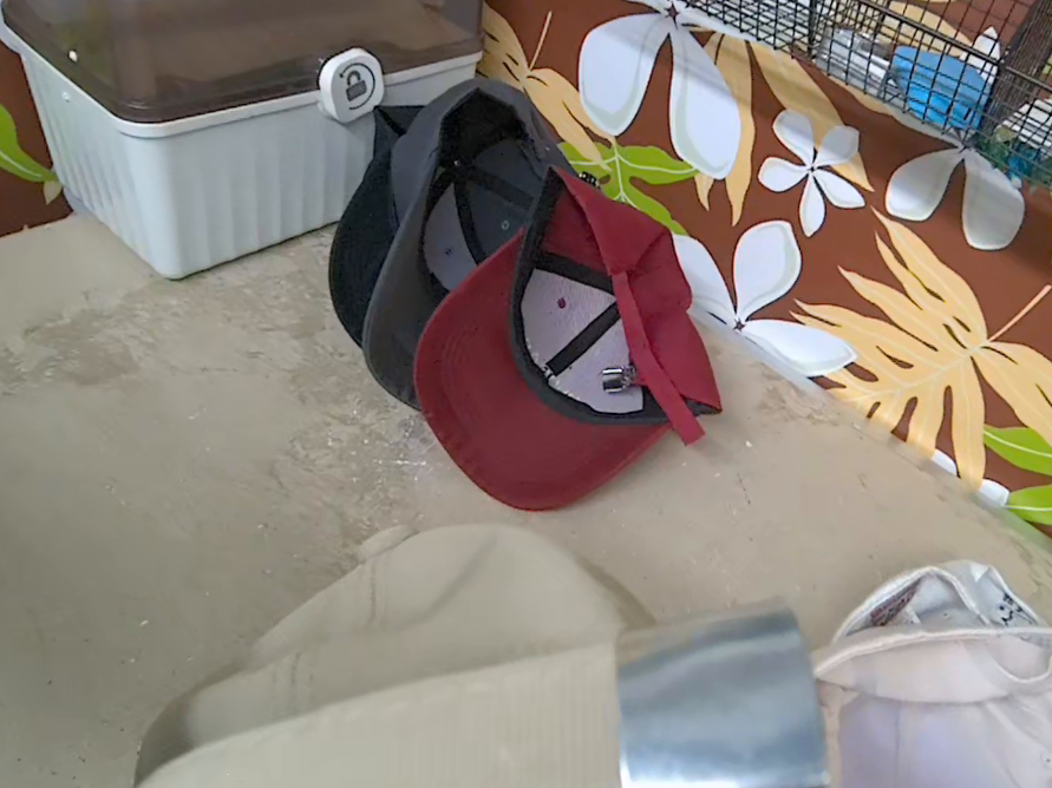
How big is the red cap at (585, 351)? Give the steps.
Physical size ~ 23.8 cm
Endpoints: (476, 482), (673, 246)
Apparent size = sqrt((673 - 476)**2 + (482 - 246)**2) = 307 px
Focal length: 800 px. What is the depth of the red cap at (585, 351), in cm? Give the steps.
Distance = focal length * physical size / apparent size = 800 * 23.8 / 307 = 62.0 cm
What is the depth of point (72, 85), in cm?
54.3
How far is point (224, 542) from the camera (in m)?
0.47
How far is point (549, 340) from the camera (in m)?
0.65
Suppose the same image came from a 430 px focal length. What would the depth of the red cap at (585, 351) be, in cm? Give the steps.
Distance = focal length * physical size / apparent size = 430 * 23.8 / 307 = 33.3 cm
